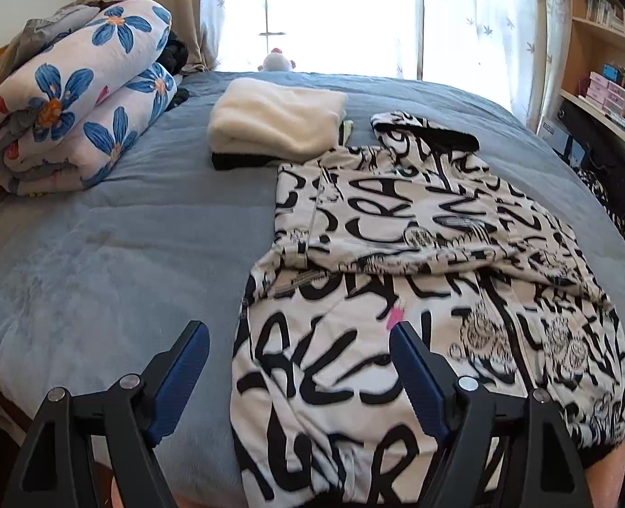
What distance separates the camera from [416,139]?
576 millimetres

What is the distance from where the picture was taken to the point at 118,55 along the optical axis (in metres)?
0.432

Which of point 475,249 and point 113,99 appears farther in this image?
point 113,99

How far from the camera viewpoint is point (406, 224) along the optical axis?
0.416 m

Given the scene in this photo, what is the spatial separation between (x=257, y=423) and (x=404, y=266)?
0.247 metres

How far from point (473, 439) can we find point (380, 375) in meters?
0.206

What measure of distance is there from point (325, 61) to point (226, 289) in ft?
4.334

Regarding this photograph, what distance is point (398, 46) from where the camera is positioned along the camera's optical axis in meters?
1.041

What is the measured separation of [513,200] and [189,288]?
25.06 inches

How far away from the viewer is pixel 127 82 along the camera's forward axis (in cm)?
56.4

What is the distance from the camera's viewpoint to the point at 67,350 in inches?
9.09

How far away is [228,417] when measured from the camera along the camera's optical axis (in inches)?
8.50

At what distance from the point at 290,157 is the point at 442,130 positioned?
0.389 m

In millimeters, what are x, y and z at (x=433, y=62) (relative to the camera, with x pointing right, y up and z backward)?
(607, 930, -1061)

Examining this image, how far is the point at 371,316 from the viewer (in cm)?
30.0

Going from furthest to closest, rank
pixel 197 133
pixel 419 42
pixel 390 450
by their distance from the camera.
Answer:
pixel 419 42 > pixel 197 133 > pixel 390 450

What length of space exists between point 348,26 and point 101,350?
4.850 ft

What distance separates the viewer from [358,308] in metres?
0.308

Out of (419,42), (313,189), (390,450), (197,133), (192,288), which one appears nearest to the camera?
(390,450)

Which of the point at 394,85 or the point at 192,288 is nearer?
the point at 192,288

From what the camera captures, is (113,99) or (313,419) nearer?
(313,419)

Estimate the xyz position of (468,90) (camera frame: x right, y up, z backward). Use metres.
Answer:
(0.819, 0.837, -1.131)

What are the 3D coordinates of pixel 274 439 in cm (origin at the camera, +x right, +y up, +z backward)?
(-2.8, -14.6, -18.7)
